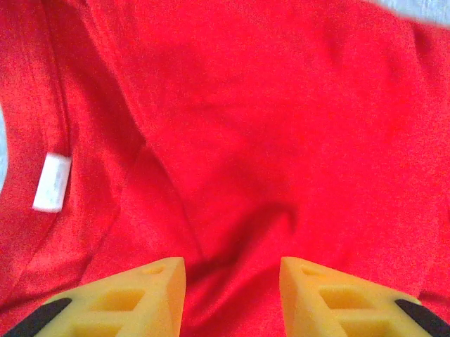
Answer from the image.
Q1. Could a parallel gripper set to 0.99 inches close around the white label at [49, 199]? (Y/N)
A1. Y

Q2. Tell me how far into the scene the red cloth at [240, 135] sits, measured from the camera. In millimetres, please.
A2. The red cloth at [240, 135] sits about 140 millimetres away.

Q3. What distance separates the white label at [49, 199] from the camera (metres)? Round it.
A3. Estimated at 0.13 metres.

